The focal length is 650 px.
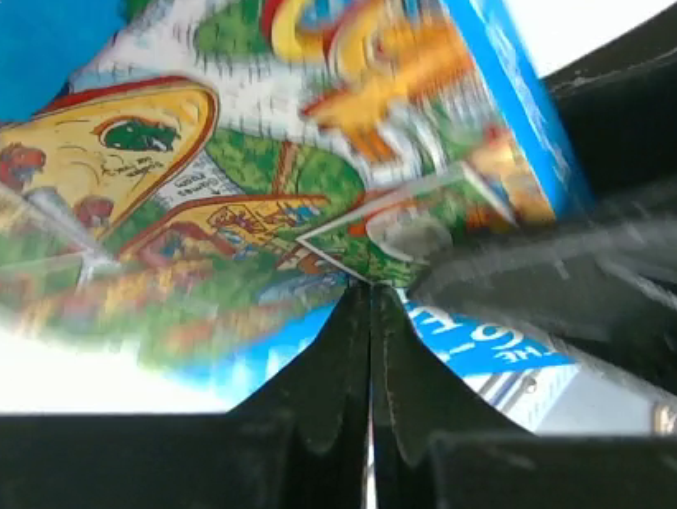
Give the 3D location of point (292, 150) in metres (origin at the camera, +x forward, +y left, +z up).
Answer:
(0.110, 0.008, 0.018)

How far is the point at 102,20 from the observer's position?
0.088 metres

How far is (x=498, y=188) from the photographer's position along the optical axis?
0.112m

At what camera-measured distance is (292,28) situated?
0.089m

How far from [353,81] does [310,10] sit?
0.014m

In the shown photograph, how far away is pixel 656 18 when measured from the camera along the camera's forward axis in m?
0.136

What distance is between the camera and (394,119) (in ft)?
0.336

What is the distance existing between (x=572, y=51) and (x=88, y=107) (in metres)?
0.342

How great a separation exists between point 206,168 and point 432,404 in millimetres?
59

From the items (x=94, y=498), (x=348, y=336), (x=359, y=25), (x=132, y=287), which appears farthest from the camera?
(x=132, y=287)

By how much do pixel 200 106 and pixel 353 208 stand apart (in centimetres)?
3.5

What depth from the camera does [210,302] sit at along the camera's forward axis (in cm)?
15.5

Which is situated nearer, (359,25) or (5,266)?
(359,25)

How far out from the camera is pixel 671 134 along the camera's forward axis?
14.0cm

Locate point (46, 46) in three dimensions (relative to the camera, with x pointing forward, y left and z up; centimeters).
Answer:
(9.1, 4.1, 3.0)

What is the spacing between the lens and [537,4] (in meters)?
0.331

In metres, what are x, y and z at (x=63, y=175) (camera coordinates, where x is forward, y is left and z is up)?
(0.116, 0.049, 0.014)

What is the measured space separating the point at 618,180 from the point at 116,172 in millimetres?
109

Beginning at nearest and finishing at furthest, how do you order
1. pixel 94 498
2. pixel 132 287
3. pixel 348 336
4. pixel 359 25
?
pixel 94 498 < pixel 359 25 < pixel 348 336 < pixel 132 287

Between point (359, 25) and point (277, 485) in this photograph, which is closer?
point (277, 485)

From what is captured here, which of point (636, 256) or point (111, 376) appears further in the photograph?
point (111, 376)

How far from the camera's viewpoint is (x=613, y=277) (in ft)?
0.410
